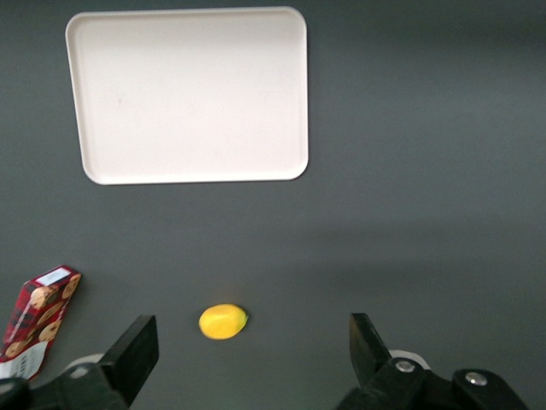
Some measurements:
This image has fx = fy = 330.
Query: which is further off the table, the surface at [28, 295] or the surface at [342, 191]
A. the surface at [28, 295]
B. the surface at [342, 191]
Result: A
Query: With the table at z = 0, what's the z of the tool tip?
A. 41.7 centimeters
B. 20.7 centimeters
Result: A
